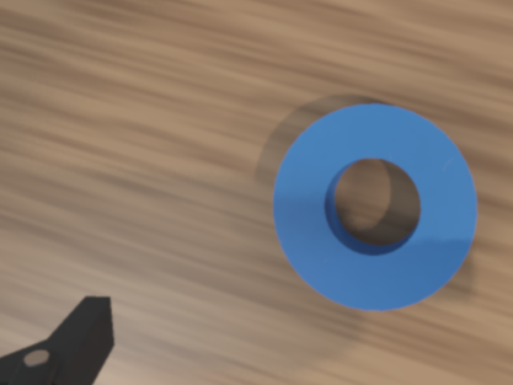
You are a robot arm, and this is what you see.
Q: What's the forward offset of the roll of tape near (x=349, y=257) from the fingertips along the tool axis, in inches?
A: about 2.0 in
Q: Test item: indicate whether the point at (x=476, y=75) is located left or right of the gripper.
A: right
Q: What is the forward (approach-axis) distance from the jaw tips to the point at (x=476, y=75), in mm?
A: about 81 mm
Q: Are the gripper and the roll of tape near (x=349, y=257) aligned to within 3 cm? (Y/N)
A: Y
